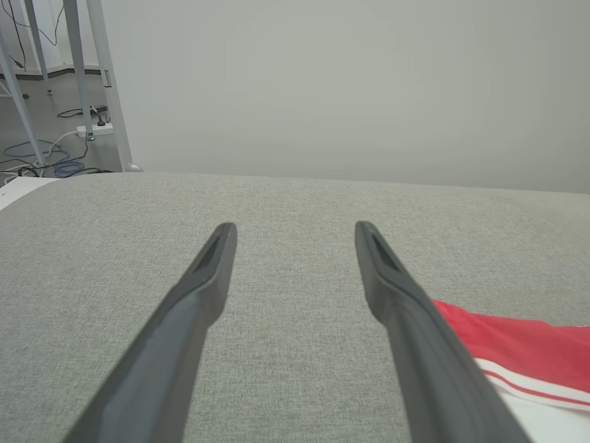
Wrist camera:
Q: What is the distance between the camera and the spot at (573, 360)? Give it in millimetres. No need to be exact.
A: 221
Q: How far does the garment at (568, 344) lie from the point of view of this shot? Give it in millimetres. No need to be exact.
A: 229
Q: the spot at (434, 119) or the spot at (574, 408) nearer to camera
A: spot at (574, 408)
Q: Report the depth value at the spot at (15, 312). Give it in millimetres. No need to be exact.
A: 228
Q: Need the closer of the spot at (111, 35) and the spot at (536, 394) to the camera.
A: spot at (536, 394)
